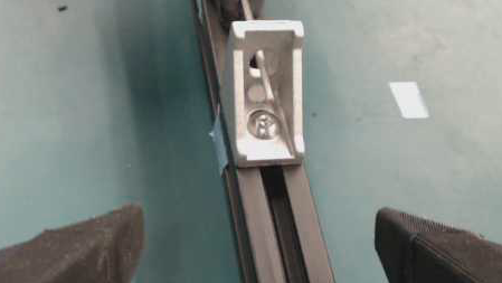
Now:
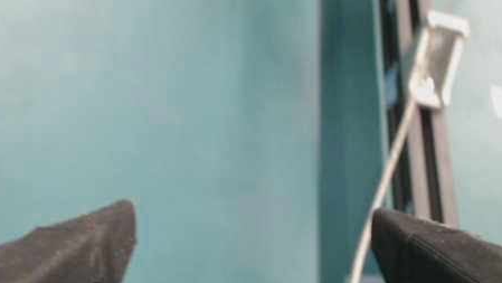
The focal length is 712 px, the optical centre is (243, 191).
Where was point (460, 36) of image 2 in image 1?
[295, 38]
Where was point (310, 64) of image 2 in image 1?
[109, 124]
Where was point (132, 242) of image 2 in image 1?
moved
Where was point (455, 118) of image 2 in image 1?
[344, 143]
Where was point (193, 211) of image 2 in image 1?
out of view
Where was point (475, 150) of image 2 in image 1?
[383, 186]
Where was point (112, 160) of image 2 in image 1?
out of view
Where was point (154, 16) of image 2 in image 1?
out of view
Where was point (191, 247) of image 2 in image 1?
out of view
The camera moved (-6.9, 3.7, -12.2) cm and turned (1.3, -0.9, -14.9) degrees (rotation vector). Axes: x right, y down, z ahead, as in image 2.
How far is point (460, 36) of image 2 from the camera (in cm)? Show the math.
Match in image 1: (295, 38)
Lens distortion: small
Corrected for the turn = (295, 38) rotated by (-1.3, 0.9, 14.9) degrees = (341, 74)
Disparity in x = 341 - 460 = -119 px
Pixels from centre = 341 - 243 = 98 px
Depth = (focal length · move right - pixels from centre · move ahead) / disparity = (712 · (-6.9) - 98 · (-12.2)) / (-119) = (-4912.8 - (-1195.6)) / (-119) = -3717.2 / (-119) = 31.2 cm
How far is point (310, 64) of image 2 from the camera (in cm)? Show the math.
Match in image 1: (109, 124)
Lens distortion: small
Corrected for the turn = (109, 124) rotated by (-1.3, 0.9, 14.9) degrees = (140, 110)
Disparity in x = 140 - 310 = -170 px
Pixels from centre = 140 - 243 = -103 px
Depth = (focal length · move right - pixels from centre · move ahead) / disparity = (712 · (-6.9) - (-103) · (-12.2)) / (-170) = (-4912.8 - 1256.6) / (-170) = -6169.4 / (-170) = 36.3 cm
